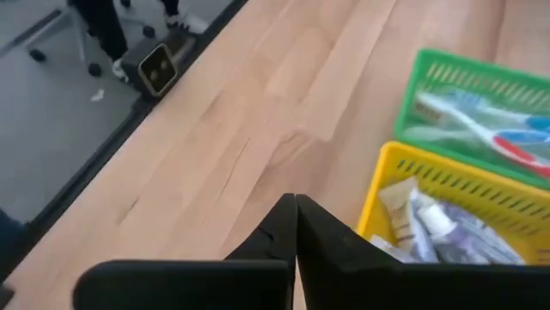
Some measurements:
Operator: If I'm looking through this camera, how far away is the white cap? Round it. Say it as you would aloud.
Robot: twenty centimetres
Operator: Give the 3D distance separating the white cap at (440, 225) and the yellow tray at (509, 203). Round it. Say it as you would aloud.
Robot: six centimetres
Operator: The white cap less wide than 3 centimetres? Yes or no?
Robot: yes
